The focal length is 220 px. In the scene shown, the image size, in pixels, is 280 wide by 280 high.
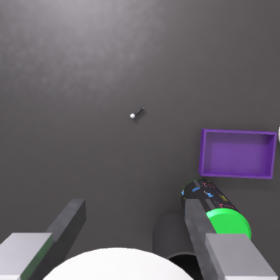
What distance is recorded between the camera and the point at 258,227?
366 mm

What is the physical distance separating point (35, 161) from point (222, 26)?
373mm

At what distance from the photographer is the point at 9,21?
350mm

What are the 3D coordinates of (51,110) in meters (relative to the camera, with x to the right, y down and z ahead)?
(-0.145, -0.049, 0.362)

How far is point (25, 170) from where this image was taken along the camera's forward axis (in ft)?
1.235

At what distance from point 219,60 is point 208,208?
22.8 cm

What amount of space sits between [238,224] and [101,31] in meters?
0.333

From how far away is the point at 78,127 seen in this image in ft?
1.191

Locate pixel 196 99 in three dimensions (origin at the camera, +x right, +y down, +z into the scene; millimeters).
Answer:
(91, -65, 347)

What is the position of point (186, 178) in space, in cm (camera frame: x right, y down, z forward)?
(7.9, 6.4, 36.3)

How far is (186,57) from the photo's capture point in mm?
341

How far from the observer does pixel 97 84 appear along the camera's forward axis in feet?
1.159

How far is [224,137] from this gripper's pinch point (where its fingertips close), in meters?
0.237

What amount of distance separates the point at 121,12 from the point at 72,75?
12.5 cm

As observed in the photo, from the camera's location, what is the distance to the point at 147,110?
354mm

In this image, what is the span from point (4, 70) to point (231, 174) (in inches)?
15.86

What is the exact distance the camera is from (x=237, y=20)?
1.084 ft

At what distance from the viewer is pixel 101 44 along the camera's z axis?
0.346 meters

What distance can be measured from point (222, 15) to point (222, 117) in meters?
0.158
